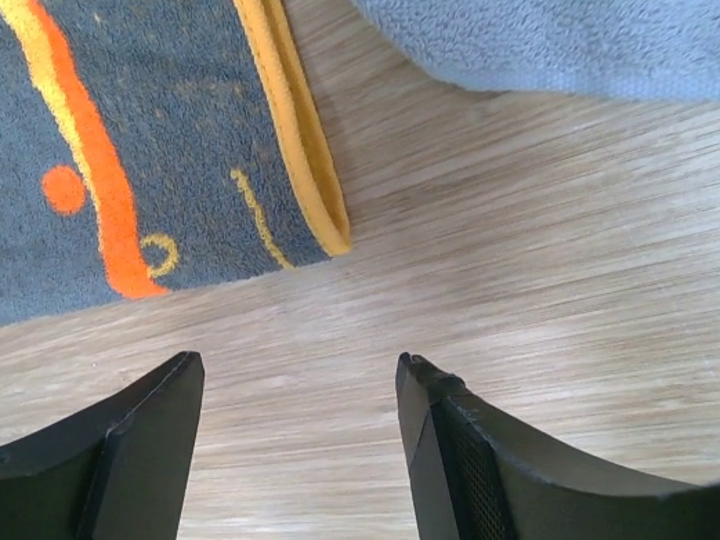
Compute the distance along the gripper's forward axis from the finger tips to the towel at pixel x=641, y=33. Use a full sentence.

The forward distance from the fingertips along the tool axis to the towel at pixel x=641, y=33 is 35 mm.

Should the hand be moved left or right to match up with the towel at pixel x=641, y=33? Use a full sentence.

The towel at pixel x=641, y=33 lies to the gripper's right.

